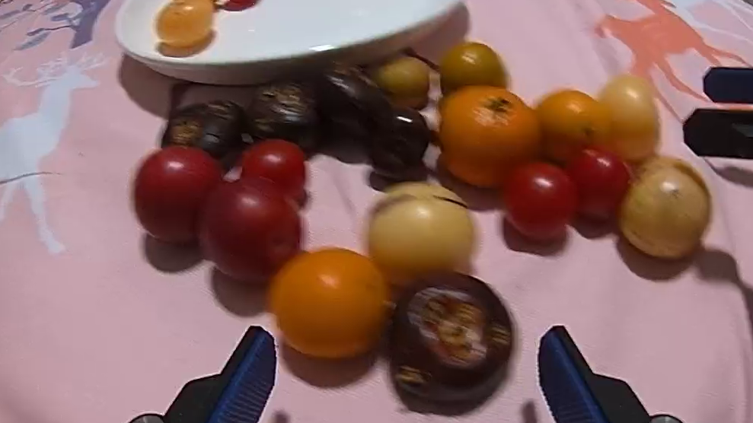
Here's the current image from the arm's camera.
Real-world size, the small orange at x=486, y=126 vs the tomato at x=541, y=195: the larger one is the small orange.
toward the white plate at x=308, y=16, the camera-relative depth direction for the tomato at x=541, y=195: farther
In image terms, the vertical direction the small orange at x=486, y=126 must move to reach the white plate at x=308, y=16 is up.
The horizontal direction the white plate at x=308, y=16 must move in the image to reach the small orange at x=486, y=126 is right.
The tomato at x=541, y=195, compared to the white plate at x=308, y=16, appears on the right side in the image.
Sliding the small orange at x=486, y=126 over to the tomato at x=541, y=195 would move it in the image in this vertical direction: down.
